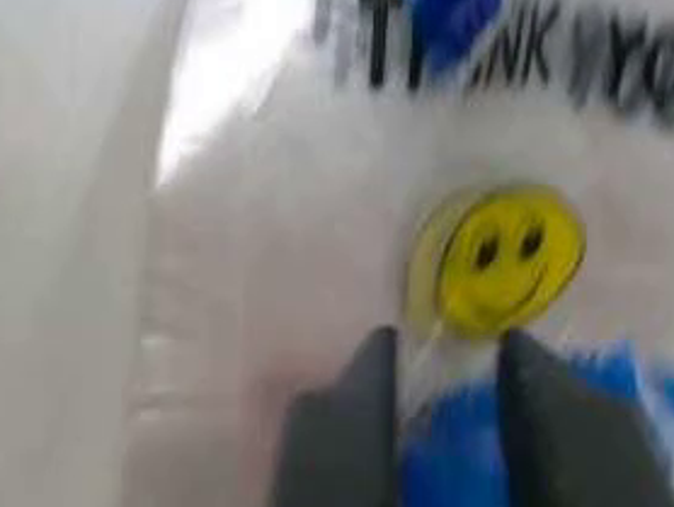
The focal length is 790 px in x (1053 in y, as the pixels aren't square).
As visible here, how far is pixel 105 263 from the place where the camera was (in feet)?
1.186

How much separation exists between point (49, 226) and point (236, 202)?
0.291 ft

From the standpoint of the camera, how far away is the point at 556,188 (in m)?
0.418

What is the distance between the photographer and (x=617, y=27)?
399mm

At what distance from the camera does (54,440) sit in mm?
378

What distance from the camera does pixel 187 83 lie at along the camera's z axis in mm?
313

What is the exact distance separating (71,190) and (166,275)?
5.9 centimetres

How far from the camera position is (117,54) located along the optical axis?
0.338 meters

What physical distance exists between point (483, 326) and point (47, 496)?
8.95 inches

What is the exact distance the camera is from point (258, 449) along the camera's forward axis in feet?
1.137

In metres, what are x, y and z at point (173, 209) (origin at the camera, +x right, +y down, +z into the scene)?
(-0.063, -0.012, 0.315)

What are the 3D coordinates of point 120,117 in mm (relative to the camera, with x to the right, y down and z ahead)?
(-90, -42, 345)

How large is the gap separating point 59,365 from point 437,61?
0.198 meters

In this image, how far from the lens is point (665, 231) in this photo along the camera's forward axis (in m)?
0.447

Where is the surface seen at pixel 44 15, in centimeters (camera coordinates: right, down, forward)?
(-11.3, -6.8, 32.5)

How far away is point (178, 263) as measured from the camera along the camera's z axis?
319mm

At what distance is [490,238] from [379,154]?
94 millimetres

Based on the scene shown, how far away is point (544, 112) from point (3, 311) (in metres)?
0.266
